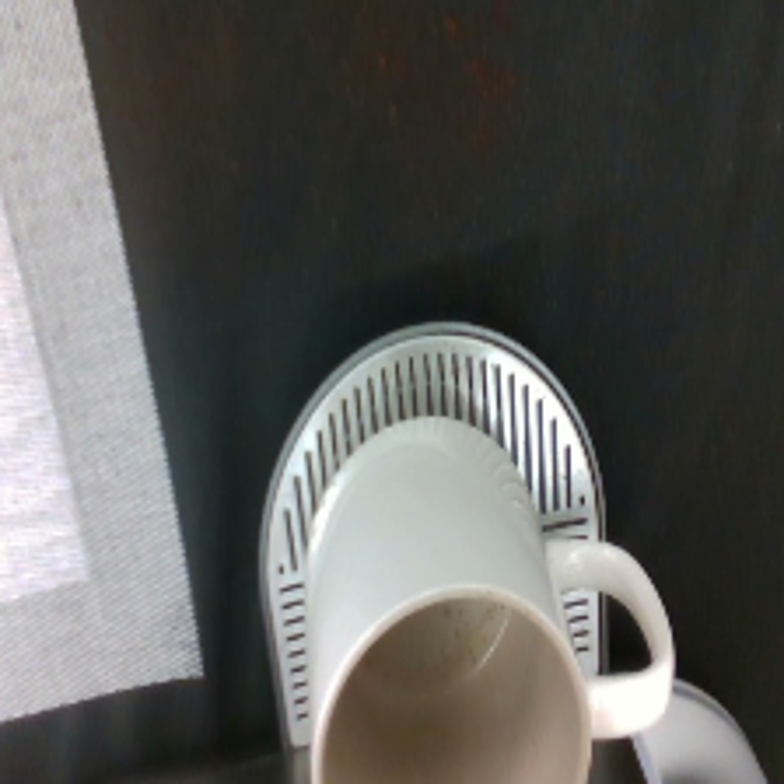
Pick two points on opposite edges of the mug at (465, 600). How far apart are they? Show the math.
Physical size ≈ 13.3 cm
Edge pixels: (309, 600), (659, 600)
Apparent size = 659 − 309 = 350 px
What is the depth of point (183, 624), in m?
0.39
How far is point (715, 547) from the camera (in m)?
0.41
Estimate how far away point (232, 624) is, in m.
0.39
